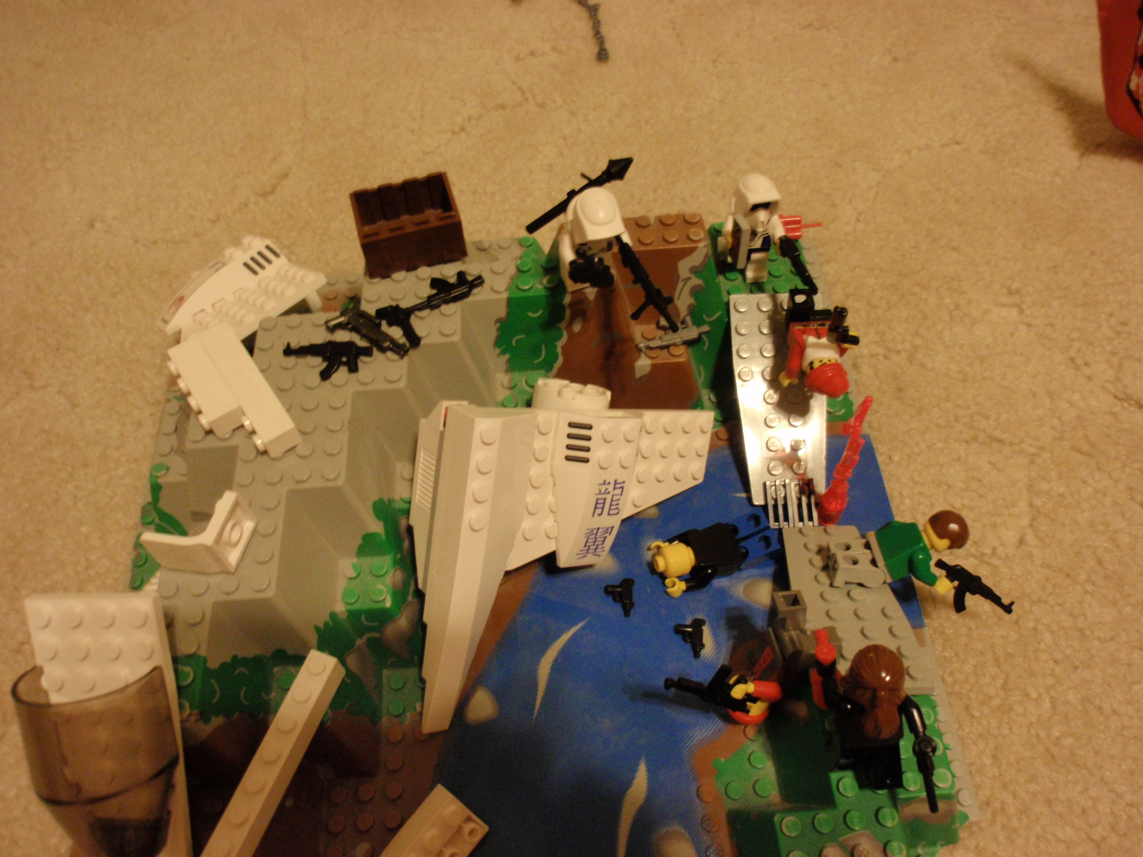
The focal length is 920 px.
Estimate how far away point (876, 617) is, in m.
0.241
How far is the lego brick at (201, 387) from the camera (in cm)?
27.0
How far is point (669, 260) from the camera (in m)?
0.300
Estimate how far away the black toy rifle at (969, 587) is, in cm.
28.4
